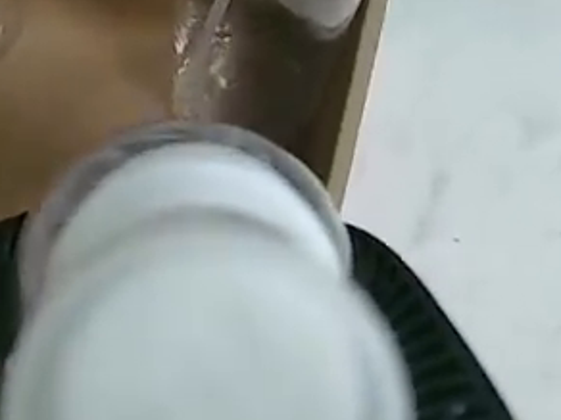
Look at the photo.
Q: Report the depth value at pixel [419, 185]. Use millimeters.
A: 256
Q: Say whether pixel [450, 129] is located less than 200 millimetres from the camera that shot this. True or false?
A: false
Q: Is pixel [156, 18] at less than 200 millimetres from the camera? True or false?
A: false
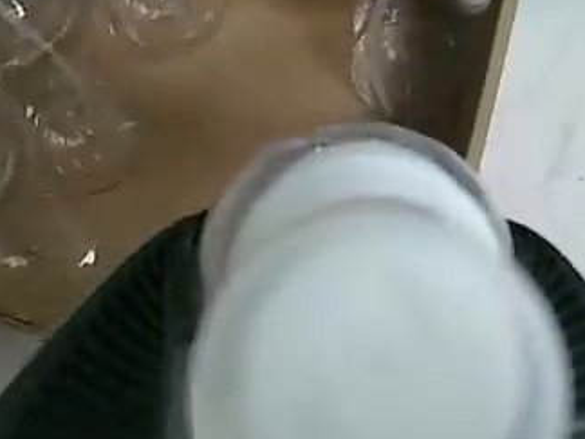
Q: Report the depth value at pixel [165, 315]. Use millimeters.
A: 113
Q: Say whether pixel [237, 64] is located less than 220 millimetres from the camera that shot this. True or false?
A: false
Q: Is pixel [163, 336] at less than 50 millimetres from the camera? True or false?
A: false
